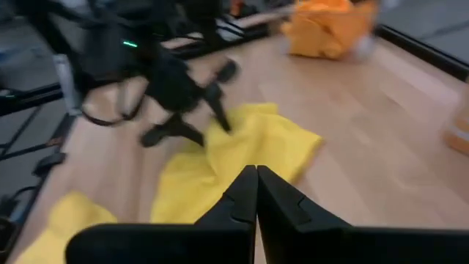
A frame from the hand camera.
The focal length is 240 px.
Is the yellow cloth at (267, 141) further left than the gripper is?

No

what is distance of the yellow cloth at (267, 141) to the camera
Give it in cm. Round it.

About 32 cm

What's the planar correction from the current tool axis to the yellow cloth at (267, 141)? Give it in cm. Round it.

Right by 3 cm and down by 7 cm

